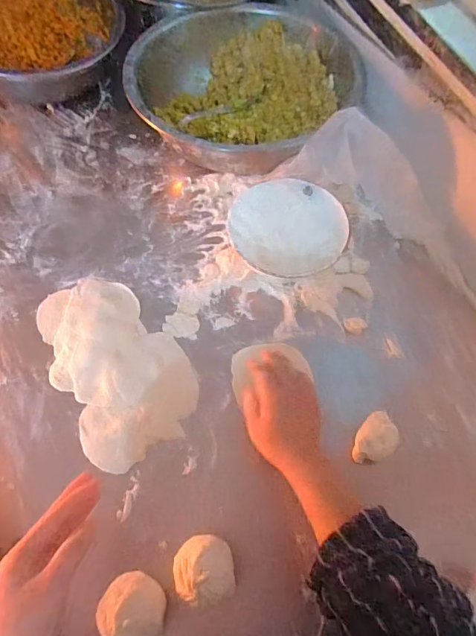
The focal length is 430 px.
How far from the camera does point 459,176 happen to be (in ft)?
1.974

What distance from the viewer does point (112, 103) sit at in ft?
2.729

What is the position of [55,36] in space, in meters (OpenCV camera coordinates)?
(-0.383, -0.590, 0.892)

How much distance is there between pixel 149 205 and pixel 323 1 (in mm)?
501

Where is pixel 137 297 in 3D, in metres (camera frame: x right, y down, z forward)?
(-0.149, -0.030, 0.627)

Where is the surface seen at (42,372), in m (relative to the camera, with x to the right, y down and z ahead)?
(-0.265, 0.074, 0.577)

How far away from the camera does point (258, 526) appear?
497mm

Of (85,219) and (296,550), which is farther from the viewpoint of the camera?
(85,219)

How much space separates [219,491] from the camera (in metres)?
0.516

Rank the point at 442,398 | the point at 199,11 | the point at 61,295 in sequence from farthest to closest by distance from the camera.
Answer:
the point at 199,11, the point at 61,295, the point at 442,398

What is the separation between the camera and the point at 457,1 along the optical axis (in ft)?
1.951

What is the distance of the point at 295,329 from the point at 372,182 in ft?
0.914

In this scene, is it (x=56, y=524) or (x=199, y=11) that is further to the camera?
(x=199, y=11)

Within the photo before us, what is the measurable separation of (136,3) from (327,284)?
0.664 metres

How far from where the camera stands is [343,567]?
0.369 meters

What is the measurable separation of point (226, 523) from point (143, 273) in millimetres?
369

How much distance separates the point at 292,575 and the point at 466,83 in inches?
25.54

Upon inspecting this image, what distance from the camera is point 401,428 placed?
1.789 feet

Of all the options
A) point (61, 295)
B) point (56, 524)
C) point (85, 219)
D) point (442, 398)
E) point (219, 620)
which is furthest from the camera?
point (85, 219)

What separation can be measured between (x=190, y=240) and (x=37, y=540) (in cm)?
46.4

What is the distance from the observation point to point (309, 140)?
61.8 centimetres

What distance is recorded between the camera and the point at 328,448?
537mm

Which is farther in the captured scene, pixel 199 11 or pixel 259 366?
pixel 199 11
